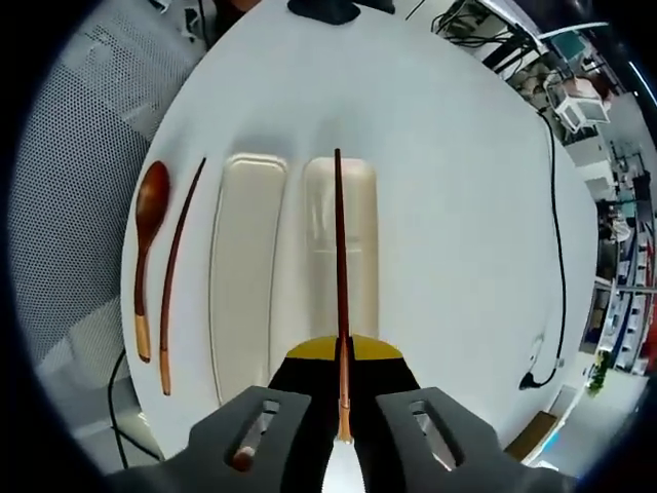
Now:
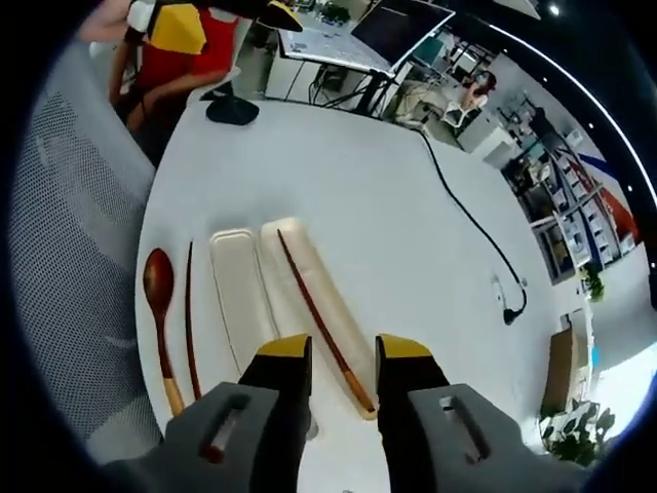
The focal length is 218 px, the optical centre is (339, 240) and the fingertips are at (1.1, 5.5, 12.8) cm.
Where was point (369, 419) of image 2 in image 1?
[345, 439]
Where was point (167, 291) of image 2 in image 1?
[158, 215]
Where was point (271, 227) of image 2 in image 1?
[326, 166]
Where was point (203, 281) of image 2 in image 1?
[202, 215]
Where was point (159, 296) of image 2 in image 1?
[147, 220]
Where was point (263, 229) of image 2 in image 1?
[310, 166]
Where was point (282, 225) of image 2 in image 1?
[346, 168]
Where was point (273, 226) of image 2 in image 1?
[331, 166]
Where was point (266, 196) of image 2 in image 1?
[333, 120]
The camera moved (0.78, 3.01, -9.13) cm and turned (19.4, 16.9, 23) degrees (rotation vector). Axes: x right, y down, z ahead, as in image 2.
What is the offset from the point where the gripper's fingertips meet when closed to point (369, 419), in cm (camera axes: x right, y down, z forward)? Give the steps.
Same point in image 1: (345, 439)
Lens distortion: too large to triangulate
Depth ≈ 16.7 cm
Right of the camera ≈ 3.0 cm
Down from the camera ≈ 18.6 cm
From the fingertips = (right, down, depth) - fingertips = (3.0, 18.6, 16.7) - (1.1, 5.5, 12.8) = (1.9, 13.1, 3.9) cm
Would the fingertips close on that exact spot? no
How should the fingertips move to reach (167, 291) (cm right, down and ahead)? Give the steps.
Same point in image 1: (158, 215)
Lens distortion: too large to triangulate
Depth ≈ 16.4 cm
Right of the camera ≈ -17.3 cm
Down from the camera ≈ 5.2 cm
From the fingertips = (right, down, depth) - fingertips = (-17.3, 5.2, 16.4) - (1.1, 5.5, 12.8) = (-18.4, -0.3, 3.6) cm
Would the fingertips close on that exact spot? no
